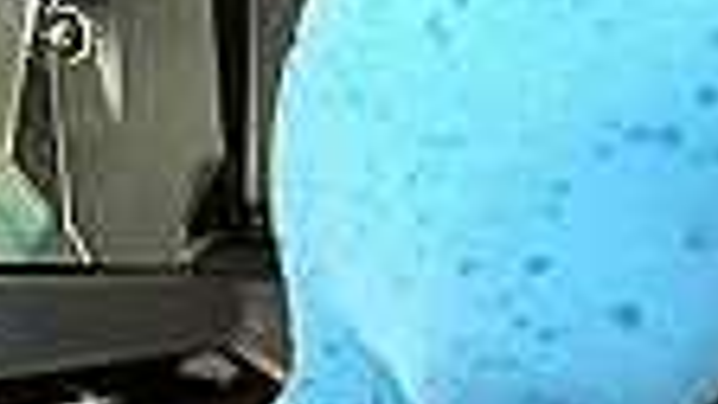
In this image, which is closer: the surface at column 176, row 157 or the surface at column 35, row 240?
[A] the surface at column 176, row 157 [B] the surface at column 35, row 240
A
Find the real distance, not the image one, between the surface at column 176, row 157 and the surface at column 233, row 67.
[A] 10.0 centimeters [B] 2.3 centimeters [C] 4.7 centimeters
A
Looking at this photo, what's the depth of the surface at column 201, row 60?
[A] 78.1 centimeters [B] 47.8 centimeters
B
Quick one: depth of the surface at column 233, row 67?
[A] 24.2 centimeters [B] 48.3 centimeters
B
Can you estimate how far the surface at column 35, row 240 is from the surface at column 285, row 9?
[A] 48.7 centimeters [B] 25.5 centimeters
A
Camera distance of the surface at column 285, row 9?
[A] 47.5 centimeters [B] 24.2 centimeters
A
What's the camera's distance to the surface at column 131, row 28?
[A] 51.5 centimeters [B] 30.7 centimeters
A
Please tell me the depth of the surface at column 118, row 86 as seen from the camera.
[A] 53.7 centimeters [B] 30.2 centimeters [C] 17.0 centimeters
A
